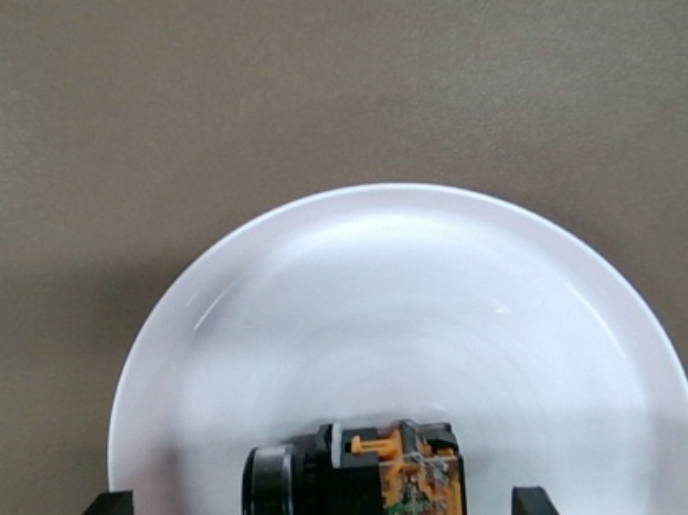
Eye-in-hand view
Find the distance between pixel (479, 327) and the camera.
~204 millimetres
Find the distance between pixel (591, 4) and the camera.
~194 millimetres
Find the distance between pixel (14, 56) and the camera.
~211 millimetres
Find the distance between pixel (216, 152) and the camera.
~209 millimetres
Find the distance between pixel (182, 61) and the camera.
~207 millimetres
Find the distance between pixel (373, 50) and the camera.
~201 millimetres
